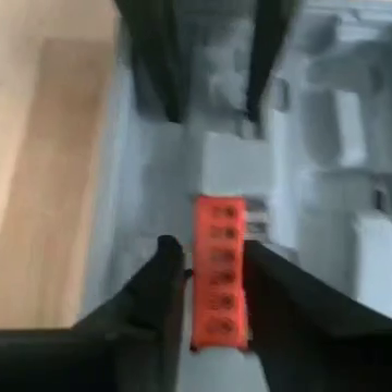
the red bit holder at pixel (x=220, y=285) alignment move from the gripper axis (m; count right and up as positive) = [0.000, -0.005]
